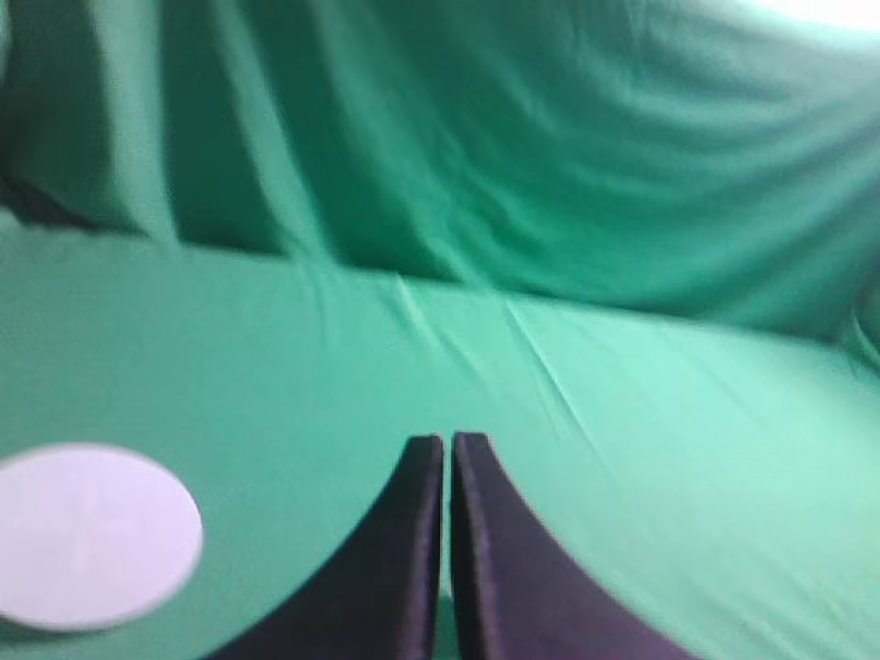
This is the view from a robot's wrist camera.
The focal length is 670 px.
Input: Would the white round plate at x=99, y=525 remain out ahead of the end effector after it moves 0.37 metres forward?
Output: No
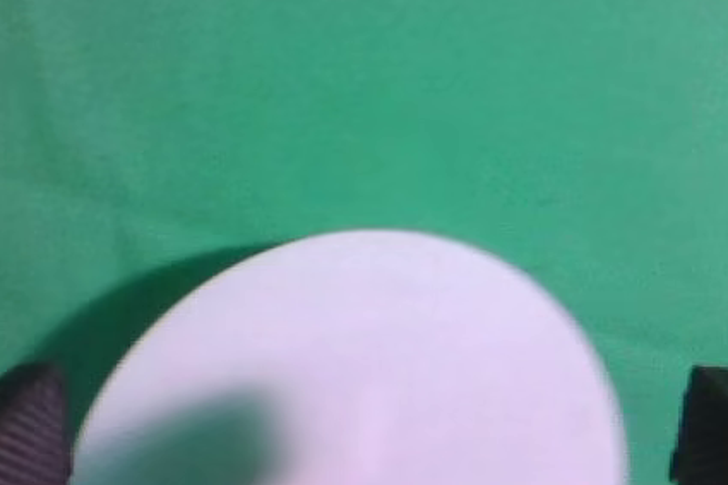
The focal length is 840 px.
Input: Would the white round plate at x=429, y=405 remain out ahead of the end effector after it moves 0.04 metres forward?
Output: Yes
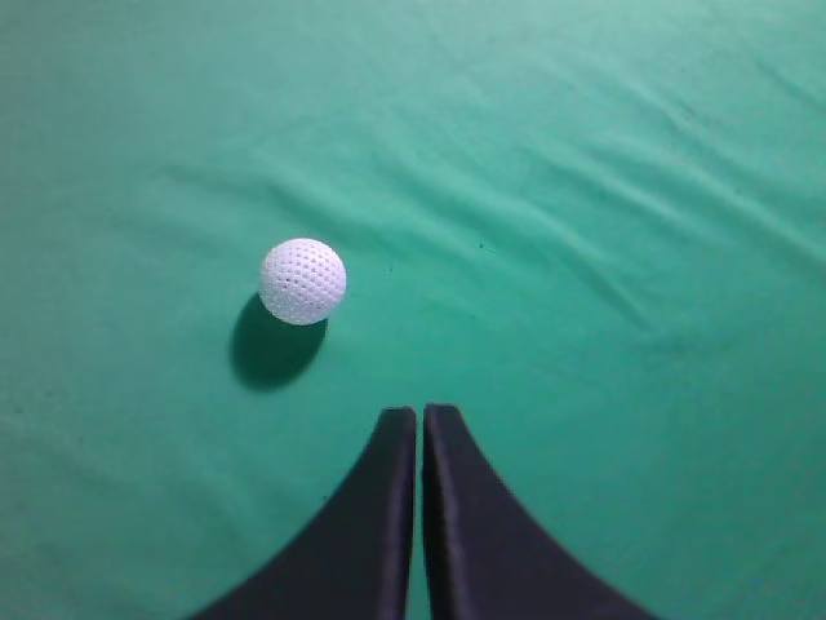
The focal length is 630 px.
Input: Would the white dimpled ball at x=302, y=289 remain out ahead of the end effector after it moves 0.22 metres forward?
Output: No
